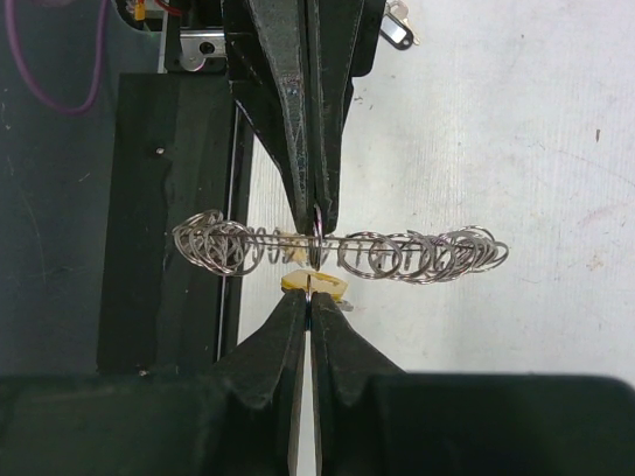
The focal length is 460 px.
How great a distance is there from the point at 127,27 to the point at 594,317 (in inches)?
23.01

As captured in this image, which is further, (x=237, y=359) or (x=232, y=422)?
(x=237, y=359)

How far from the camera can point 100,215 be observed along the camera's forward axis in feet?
1.68

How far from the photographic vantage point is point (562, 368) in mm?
441

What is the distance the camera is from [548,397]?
32 mm

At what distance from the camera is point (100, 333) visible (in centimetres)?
50.4

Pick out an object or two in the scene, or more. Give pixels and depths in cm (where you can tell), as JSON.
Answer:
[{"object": "keyring", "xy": [413, 252]}, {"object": "yellow-headed key", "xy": [314, 278]}, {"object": "small silver key", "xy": [397, 26], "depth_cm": 47.4}]

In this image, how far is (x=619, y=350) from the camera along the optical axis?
43.5 cm

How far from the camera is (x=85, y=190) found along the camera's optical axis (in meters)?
0.52

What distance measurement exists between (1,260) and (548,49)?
638 mm

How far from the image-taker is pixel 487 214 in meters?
0.46

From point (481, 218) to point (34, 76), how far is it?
1.732ft

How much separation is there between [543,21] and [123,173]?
0.47 meters

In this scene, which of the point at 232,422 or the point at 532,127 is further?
the point at 532,127

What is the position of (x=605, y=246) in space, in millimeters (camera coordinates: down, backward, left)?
(9, -441, -279)

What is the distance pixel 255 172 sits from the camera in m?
0.49

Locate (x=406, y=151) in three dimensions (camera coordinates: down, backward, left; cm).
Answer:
(-8.9, -47.1, -9.1)

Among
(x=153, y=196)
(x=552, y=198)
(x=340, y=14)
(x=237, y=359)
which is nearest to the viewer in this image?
(x=237, y=359)
